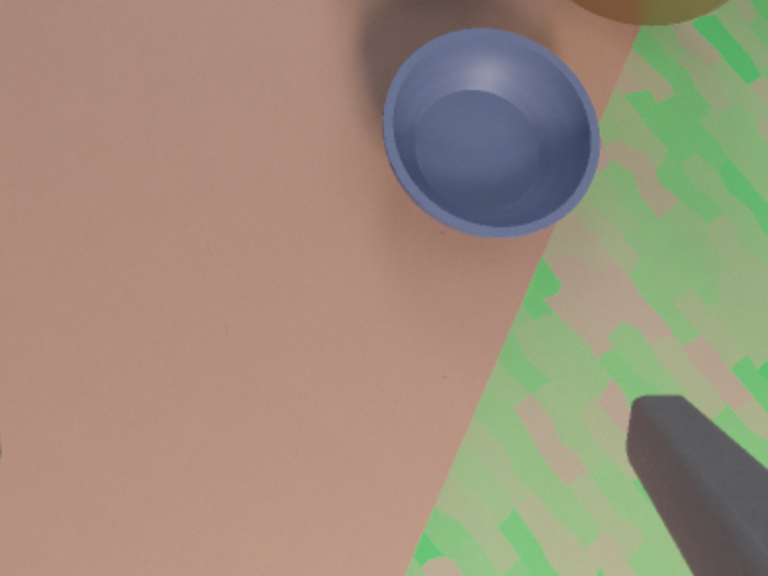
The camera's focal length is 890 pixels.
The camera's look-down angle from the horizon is 73 degrees.
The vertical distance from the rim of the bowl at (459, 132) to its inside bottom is 2.1 cm.
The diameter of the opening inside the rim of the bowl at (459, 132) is 8.2 cm.
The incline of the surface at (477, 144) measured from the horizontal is 0 degrees.
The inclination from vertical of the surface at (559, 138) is 42 degrees.
